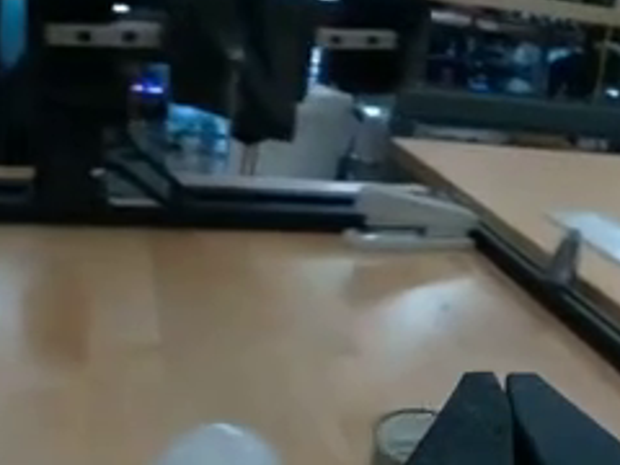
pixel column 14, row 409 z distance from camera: 0.452m
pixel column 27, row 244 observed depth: 0.692m
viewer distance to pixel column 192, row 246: 0.724m
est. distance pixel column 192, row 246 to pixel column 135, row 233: 0.053m
